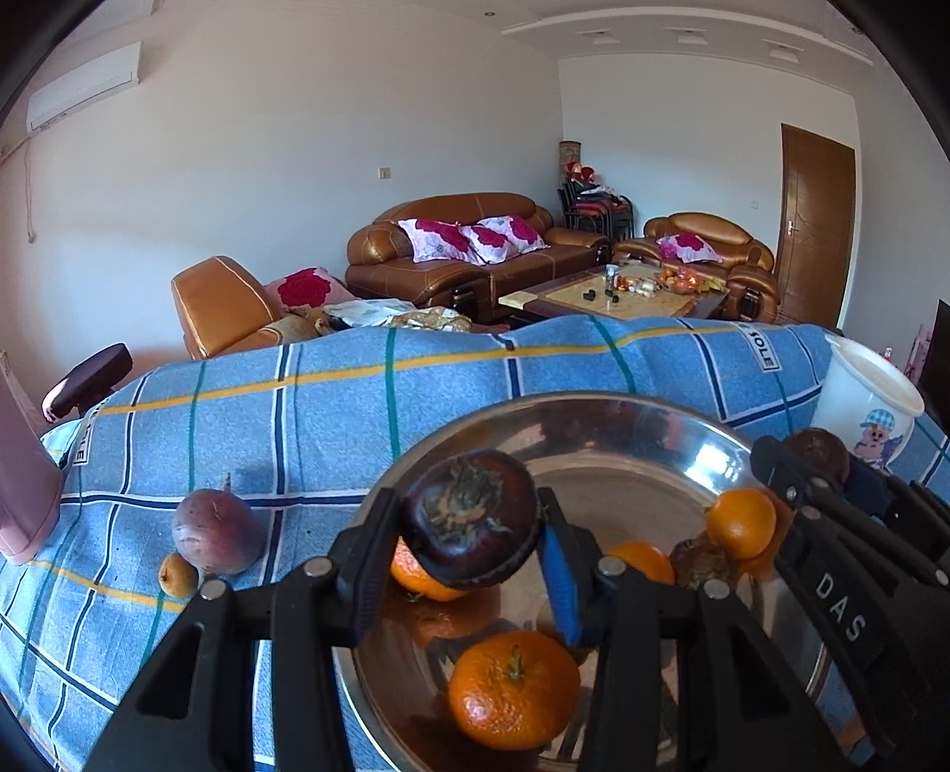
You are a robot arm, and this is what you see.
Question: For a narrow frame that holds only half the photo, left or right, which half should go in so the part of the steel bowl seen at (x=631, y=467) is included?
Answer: right

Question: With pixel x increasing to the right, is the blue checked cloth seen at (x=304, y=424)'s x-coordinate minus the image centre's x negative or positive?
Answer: negative

